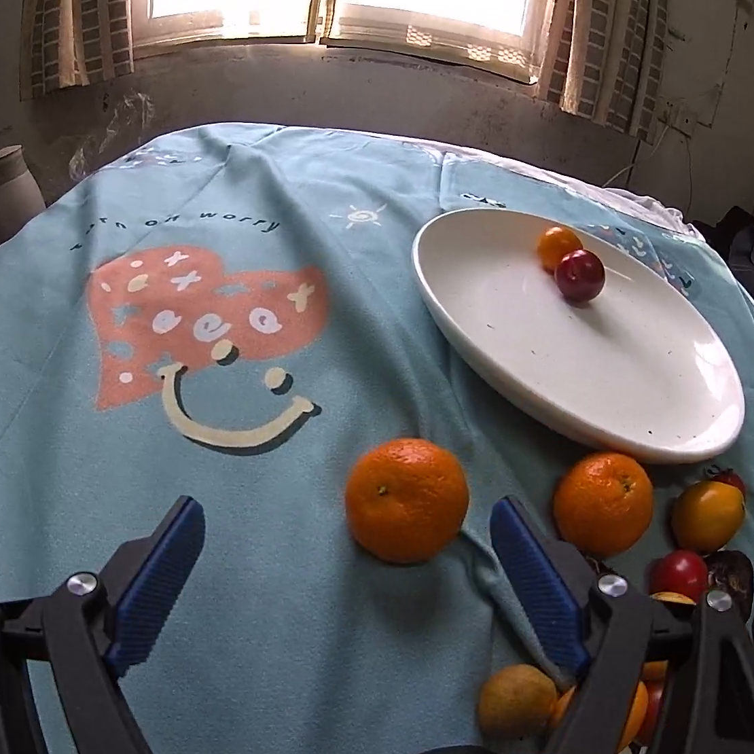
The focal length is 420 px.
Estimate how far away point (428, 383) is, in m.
0.190
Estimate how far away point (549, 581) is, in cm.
7.6
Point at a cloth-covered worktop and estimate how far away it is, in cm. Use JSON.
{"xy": [244, 568], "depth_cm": 13.6}
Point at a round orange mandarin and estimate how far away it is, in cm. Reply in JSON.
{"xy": [407, 500], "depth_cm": 13.1}
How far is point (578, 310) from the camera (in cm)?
27.0
